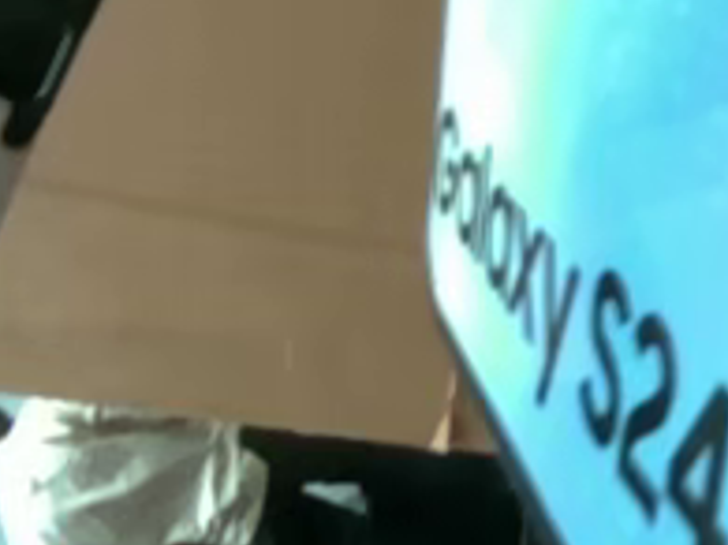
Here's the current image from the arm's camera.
Question: How much distance separates the camera from the surface at column 270, row 158 in cm?
Answer: approximately 89.1 cm

Question: How much distance separates the camera from the surface at column 408, row 102 in cm?
Answer: approximately 88.0 cm

Question: How much distance separates the camera from the surface at column 222, row 20 in cm?
Answer: approximately 86.5 cm

Question: How much distance separates the camera from the surface at column 61, row 136 in cm?
Answer: approximately 89.0 cm

Question: How much distance separates the camera from the surface at column 281, row 229 in cm?
Answer: approximately 90.5 cm

Question: How much distance separates the camera from the surface at column 371, row 337 in cm?
Answer: approximately 92.8 cm

Question: How far does the surface at column 397, row 162 lie from the point of view of this shot in cm?
Answer: approximately 89.1 cm

Question: Now find how far the surface at column 408, row 102 is from the surface at column 397, row 162. Report lengths in cm.
Answer: approximately 4.4 cm

